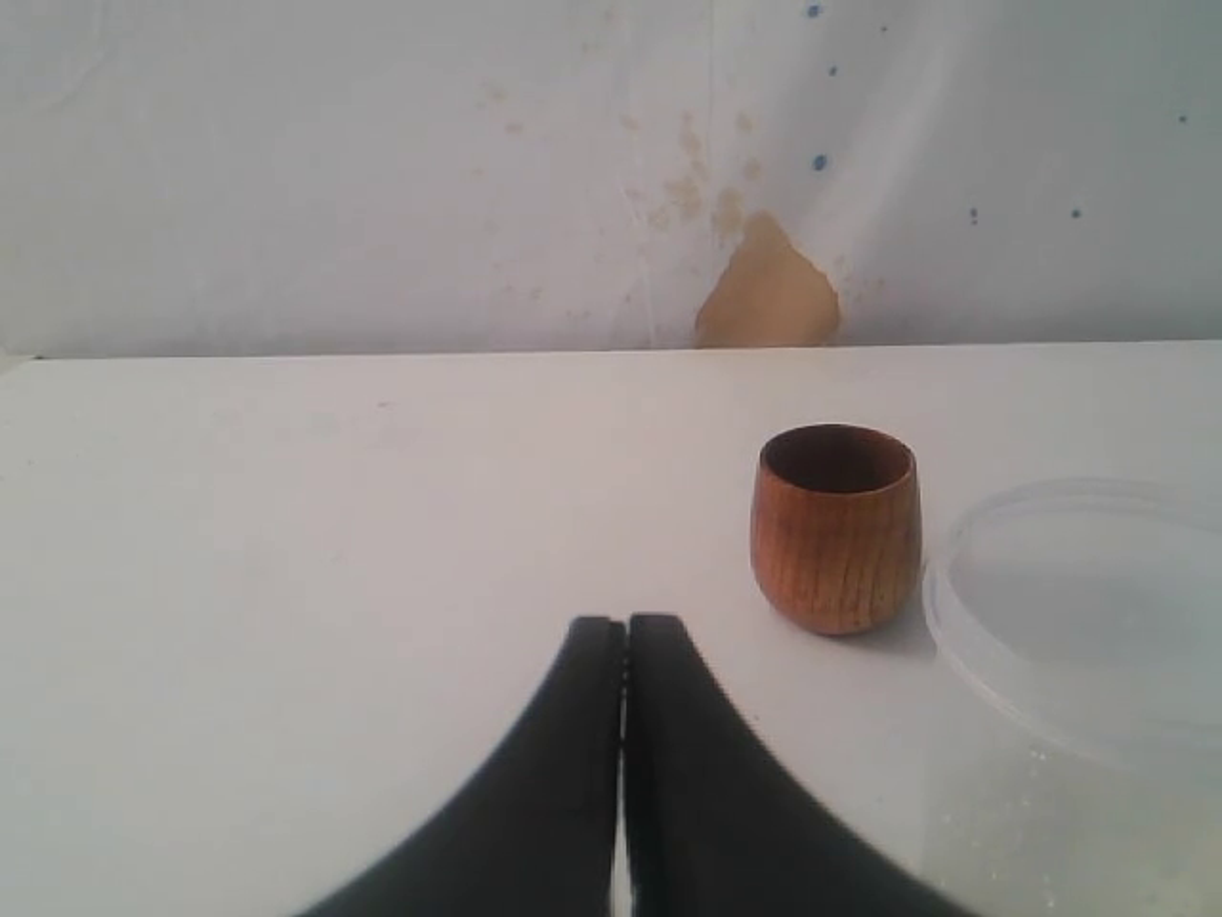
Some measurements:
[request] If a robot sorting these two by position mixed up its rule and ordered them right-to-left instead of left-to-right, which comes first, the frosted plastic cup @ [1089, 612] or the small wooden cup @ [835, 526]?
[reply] the frosted plastic cup
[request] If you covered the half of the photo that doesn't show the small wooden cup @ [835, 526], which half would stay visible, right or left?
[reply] right
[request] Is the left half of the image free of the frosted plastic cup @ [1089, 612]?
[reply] yes
